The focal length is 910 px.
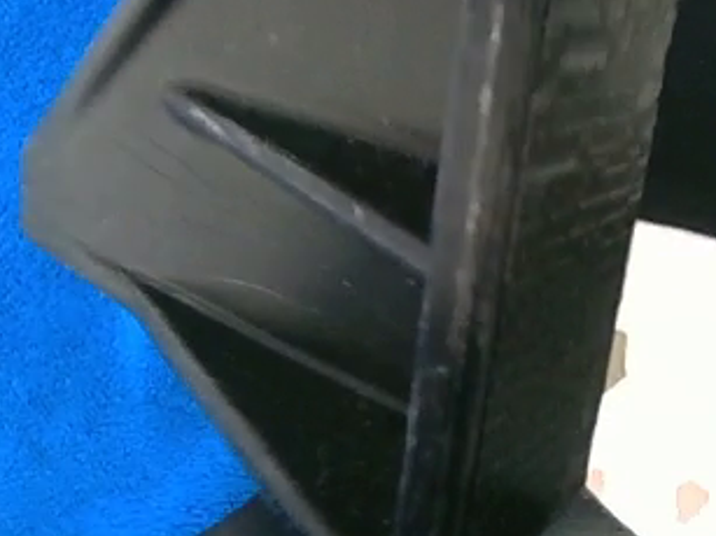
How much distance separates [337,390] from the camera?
0.277 ft

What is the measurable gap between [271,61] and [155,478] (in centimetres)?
10.7

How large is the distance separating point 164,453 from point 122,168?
0.260 ft

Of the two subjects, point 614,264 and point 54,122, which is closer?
point 614,264

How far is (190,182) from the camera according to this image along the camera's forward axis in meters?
0.093

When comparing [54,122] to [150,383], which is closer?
[54,122]

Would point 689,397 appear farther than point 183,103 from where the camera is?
Yes

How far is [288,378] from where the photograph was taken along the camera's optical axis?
0.086 meters

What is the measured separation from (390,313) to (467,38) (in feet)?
0.112

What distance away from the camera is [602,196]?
0.202 ft

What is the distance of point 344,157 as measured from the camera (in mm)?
79

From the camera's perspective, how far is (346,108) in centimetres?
7.7

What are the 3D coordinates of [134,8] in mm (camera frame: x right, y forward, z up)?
(-22, 93, 26)

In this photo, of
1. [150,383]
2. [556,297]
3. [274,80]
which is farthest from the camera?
[150,383]

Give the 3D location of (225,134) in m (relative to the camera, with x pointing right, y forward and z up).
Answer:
(-0.012, 0.087, 0.013)

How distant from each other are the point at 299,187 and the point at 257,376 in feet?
0.059

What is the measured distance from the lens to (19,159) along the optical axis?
0.156m

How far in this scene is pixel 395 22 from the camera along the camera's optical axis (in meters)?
0.071

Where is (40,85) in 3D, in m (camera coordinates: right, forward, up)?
(-0.049, 0.150, 0.029)

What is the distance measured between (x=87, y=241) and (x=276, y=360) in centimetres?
3.2

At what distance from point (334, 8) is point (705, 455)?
16.0cm

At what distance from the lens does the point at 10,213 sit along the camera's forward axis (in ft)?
0.524

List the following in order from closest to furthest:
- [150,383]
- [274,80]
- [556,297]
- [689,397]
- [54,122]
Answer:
[556,297], [274,80], [54,122], [150,383], [689,397]
